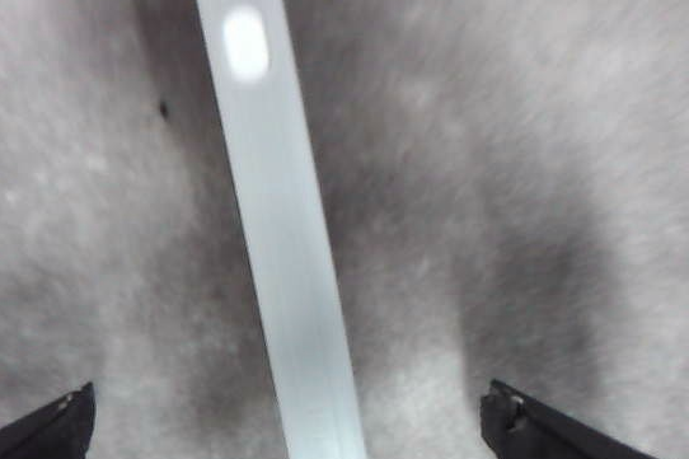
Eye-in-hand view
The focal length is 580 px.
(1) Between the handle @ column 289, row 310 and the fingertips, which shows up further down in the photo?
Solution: The fingertips
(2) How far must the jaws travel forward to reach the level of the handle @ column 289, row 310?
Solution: 15mm
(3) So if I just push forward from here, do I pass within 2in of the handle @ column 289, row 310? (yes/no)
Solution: Yes
